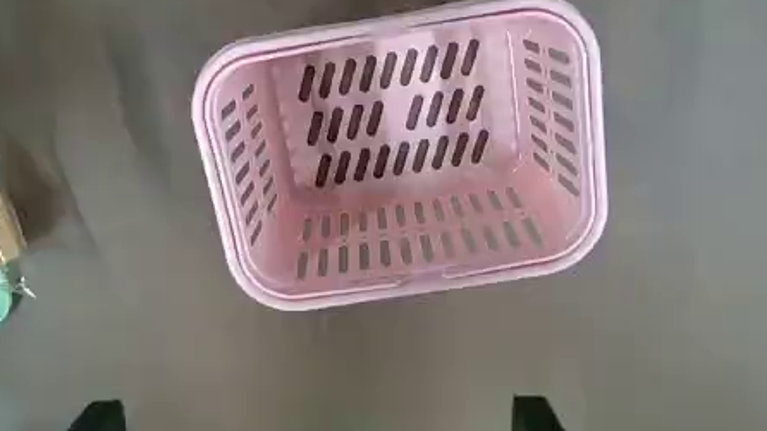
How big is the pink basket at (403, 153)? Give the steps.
True size ≈ 27.2 cm
Opposite edges: (211, 185), (601, 123)
Size in pixels = √((601 - 211)² + (185 - 123)²) = 395 px
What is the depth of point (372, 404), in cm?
69.6
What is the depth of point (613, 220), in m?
0.63
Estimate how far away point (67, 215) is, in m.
0.64
